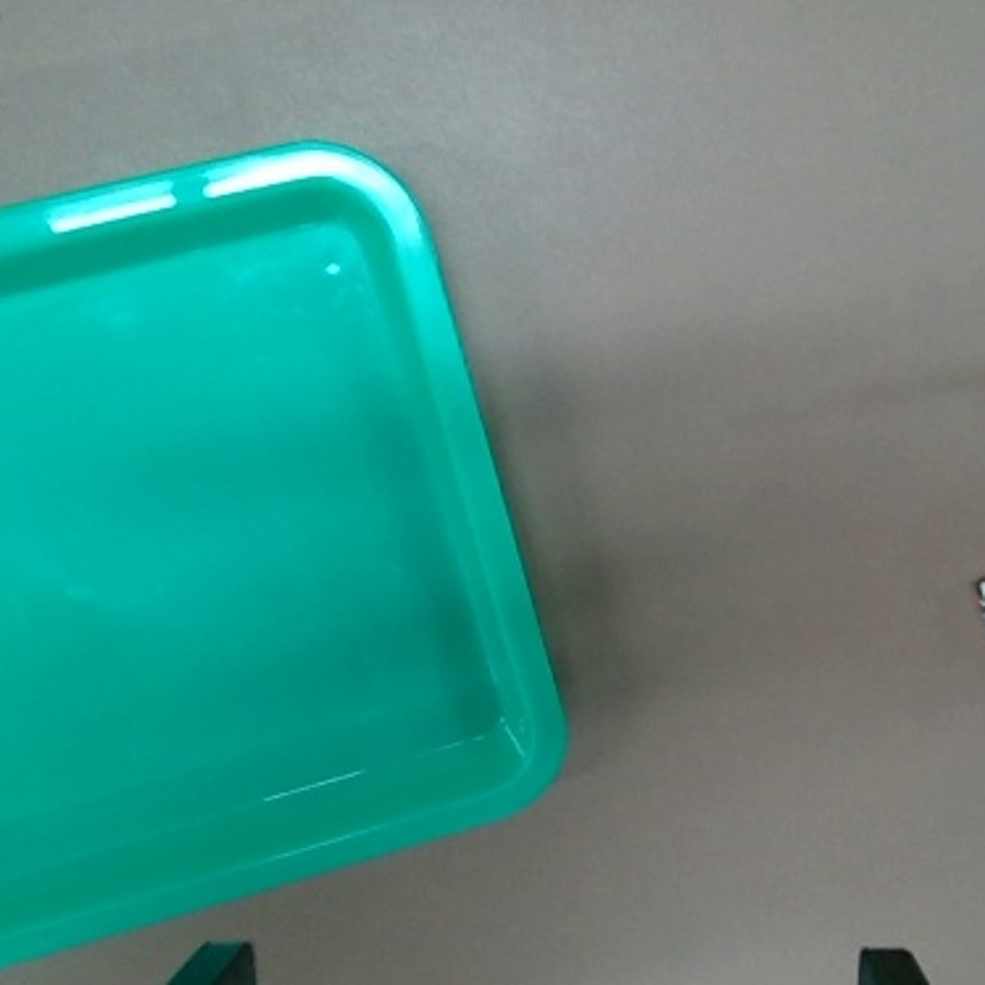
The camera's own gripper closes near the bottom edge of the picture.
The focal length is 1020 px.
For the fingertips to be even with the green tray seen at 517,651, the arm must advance 9 inches.
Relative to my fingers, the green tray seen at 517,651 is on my left.
